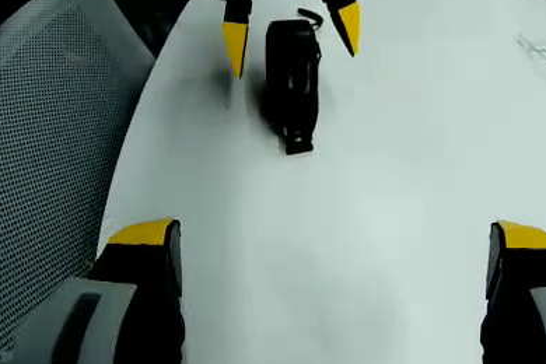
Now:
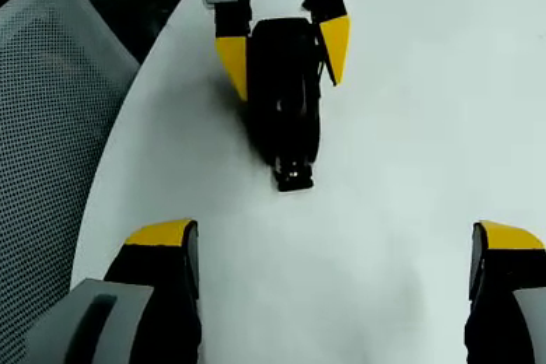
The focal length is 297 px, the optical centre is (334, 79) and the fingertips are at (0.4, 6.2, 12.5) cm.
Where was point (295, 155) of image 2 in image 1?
[298, 127]
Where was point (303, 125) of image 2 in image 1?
[306, 101]
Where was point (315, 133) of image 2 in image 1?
[315, 110]
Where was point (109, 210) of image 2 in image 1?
[132, 187]
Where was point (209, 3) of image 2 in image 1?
out of view
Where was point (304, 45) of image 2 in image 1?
[308, 39]
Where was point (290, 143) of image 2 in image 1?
[295, 117]
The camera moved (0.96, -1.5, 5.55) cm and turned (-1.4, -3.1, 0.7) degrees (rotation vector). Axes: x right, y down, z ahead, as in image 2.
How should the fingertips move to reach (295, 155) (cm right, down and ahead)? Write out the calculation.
Match in image 1: (298, 127)
Lens distortion: small
With the camera's turn undone = (298, 127) rotated by (1.4, 3.1, -0.7) degrees = (315, 120)
Disparity in y = 120 - 155 = -35 px
Pixels from centre = 120 - 79 = 41 px
Depth = (focal length * move down - pixels from centre * move ahead) / disparity = (297 * (-1.5) - 41 * 5.55) / (-35) = (-445.5 - 227.55) / (-35) = -673.05 / (-35) = 19.2 cm
Right of the camera ~ -2.6 cm
Down from the camera ~ 5.1 cm
From the fingertips = (right, down, depth) - fingertips = (-2.6, 5.1, 19.2) - (0.4, 6.2, 12.5) = (-3.0, -1.1, 6.7) cm
Is that point where the fingertips would close? no
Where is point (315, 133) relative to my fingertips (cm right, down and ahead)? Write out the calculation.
Match in image 1: (315, 110)
Lens distortion: small
With the camera's turn undone = (315, 110) rotated by (1.4, 3.1, -0.7) degrees = (331, 103)
Disparity in y = 103 - 133 = -30 px
Pixels from centre = 103 - 79 = 24 px
Depth = (focal length * move down - pixels from centre * move ahead) / disparity = (297 * (-1.5) - 24 * 5.55) / (-30) = (-445.5 - 133.2) / (-30) = -578.7 / (-30) = 19.3 cm
Right of the camera = (x - centre x) * depth / focal length = (315 - 334) * 19.3 / 297 = -1.2 cm
Down from the camera = (y - centre y) * depth / focal length = (133 - 79) * 19.3 / 297 = 3.5 cm
From the fingertips = (right, down, depth) - fingertips = (-1.2, 3.5, 19.3) - (0.4, 6.2, 12.5) = (-1.6, -2.7, 6.8) cm
Is that point where the fingertips would close? no
